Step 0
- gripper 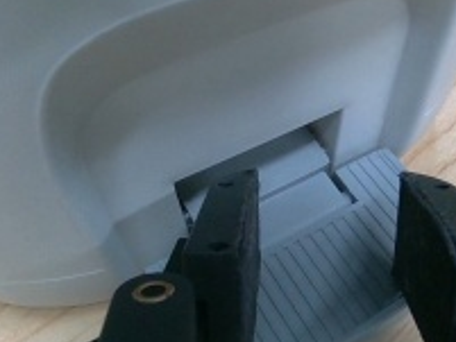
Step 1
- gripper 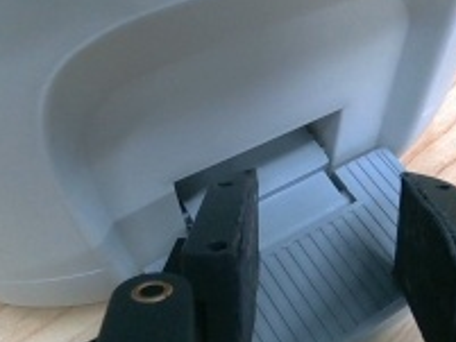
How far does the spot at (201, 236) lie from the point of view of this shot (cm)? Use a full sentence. The distance between the camera and the spot at (201, 236) comes out to 7.6 cm.
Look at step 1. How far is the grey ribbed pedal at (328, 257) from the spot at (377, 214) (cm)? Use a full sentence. The Euclidean distance from the grey ribbed pedal at (328, 257) to the spot at (377, 214) measures 1.6 cm.
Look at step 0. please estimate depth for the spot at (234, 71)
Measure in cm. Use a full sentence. The spot at (234, 71) has a depth from the camera of 8.3 cm.
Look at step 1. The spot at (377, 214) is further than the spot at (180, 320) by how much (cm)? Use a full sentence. The difference in camera distance, the spot at (377, 214) minus the spot at (180, 320), is 4.1 cm.
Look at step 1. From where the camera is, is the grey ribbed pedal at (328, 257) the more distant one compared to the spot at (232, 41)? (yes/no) yes
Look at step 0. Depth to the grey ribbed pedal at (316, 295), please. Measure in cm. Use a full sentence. The photo places the grey ribbed pedal at (316, 295) at a depth of 9.3 cm.
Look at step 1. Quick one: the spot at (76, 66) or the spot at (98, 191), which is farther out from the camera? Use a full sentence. Between the spot at (98, 191) and the spot at (76, 66), the object deeper in the scene is the spot at (98, 191).
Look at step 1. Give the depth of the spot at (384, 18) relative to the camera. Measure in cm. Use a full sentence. The photo places the spot at (384, 18) at a depth of 9.0 cm.
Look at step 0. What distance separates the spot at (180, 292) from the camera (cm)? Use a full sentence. The estimated depth of the spot at (180, 292) from the camera is 6.9 cm.
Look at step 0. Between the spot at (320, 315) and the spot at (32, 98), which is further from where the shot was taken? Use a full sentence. Ranking the spot at (32, 98) and the spot at (320, 315) by depth, the farther comes out as the spot at (320, 315).
